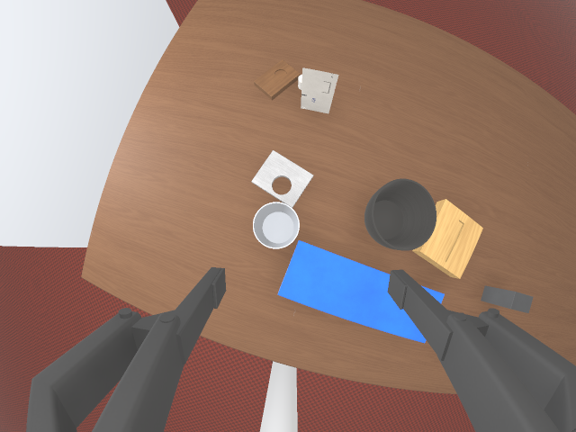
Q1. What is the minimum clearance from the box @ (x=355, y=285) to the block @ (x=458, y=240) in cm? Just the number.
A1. 3.5

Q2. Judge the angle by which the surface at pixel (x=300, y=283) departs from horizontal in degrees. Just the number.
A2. 0

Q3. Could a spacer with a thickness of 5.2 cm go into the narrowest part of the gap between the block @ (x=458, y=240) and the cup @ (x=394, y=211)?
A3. No

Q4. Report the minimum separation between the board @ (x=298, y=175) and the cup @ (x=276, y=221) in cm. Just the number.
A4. 1.0

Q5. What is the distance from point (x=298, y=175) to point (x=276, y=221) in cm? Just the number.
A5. 7.7

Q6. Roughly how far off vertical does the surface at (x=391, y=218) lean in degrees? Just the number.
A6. 90

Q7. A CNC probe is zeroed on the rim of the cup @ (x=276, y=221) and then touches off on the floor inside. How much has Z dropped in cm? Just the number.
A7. 5.2

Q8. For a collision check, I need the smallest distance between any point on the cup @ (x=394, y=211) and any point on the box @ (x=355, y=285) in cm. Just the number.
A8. 3.4

